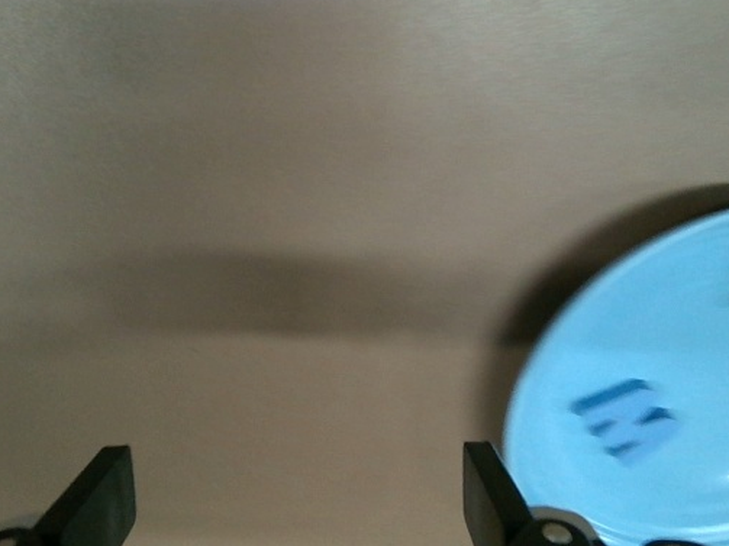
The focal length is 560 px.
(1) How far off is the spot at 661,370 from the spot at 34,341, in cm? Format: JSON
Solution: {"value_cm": 27.4}
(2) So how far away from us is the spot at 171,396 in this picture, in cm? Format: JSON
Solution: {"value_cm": 25.4}
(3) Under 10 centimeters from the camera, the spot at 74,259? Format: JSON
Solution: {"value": false}
